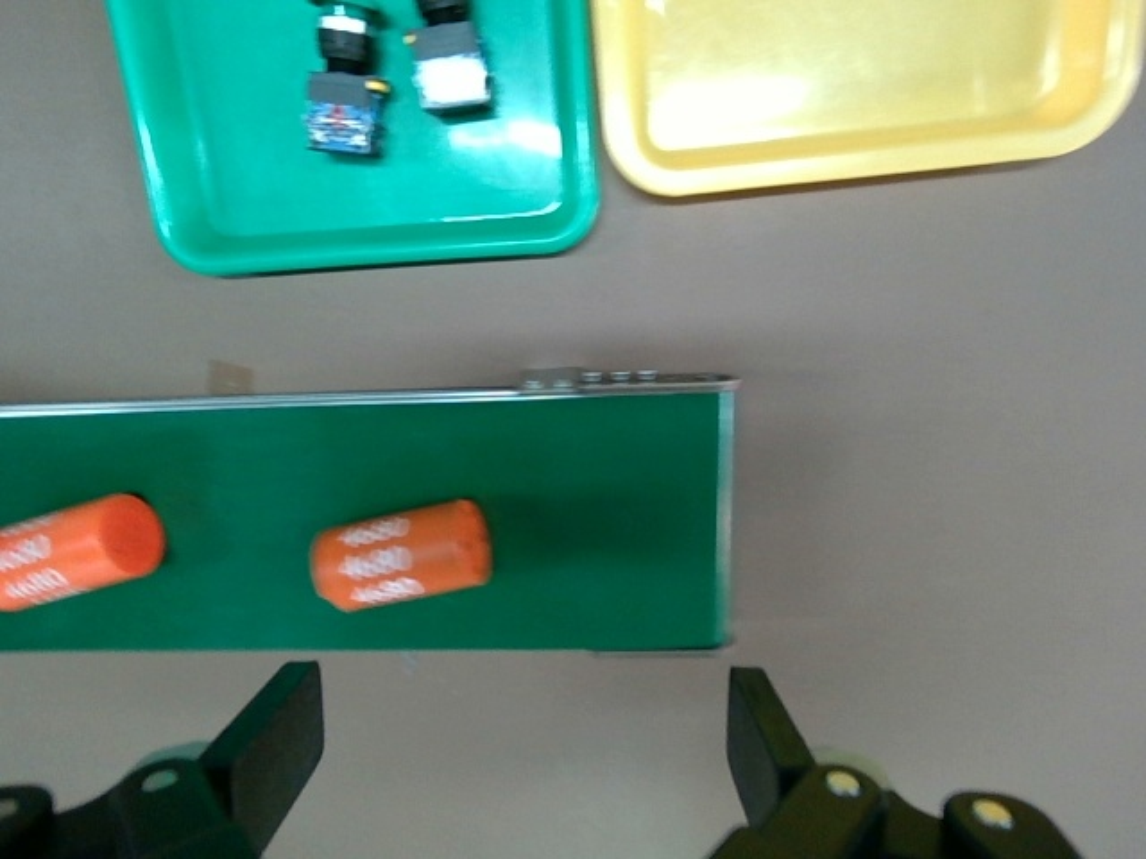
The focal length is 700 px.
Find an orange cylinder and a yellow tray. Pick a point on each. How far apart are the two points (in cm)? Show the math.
Orange cylinder: pixel (427, 550), depth ≈ 34.9 cm
Yellow tray: pixel (726, 93), depth ≈ 37.8 cm
Gap in the image plane ≈ 29.2 cm
Depth gap = 37.8 - 34.9 = 2.9 cm
Distance = √(gap in the image plane² + depth gap²) = √(29.2² + 2.9²) = 29.3 cm
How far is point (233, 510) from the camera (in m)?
0.388
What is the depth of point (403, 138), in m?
0.394
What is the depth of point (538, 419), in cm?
36.3
